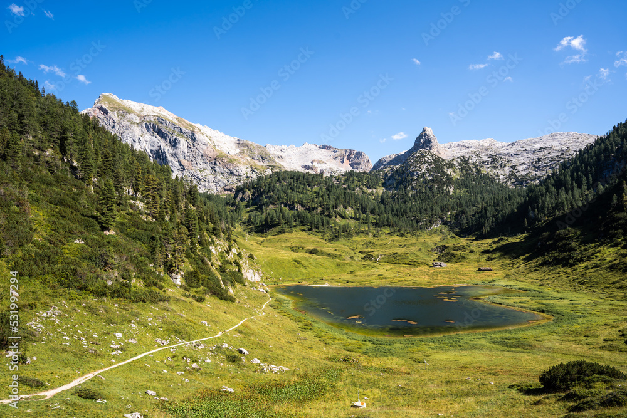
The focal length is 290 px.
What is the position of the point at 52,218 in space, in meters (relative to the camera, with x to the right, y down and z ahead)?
(-44.62, 1.61, 49.62)

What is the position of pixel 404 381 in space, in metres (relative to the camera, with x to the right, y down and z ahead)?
(13.08, 24.71, 41.53)

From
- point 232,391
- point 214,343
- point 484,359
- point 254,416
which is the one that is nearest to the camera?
point 254,416

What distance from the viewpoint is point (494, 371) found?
4438cm

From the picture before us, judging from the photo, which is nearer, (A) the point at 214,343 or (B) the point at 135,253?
(A) the point at 214,343

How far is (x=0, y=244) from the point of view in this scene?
35062 millimetres

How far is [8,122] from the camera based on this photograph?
64875mm

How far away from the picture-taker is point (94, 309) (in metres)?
36.8

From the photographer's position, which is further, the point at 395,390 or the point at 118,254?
the point at 118,254

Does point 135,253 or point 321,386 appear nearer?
point 321,386

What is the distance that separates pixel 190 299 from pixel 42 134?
56.5 metres

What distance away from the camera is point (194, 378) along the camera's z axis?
3266 centimetres

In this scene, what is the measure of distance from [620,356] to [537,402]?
3455 cm

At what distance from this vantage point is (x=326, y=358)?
5319cm

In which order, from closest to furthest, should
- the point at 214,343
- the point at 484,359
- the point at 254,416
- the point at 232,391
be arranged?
1. the point at 254,416
2. the point at 232,391
3. the point at 214,343
4. the point at 484,359

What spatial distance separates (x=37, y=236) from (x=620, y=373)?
7404 cm

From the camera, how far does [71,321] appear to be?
31969mm

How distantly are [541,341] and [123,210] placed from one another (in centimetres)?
10451

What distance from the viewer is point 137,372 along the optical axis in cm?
2917

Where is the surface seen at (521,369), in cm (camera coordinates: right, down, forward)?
(3211, 2472, 4462)

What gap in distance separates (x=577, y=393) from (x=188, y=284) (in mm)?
68886

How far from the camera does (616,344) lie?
2115 inches

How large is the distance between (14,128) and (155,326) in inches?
2468
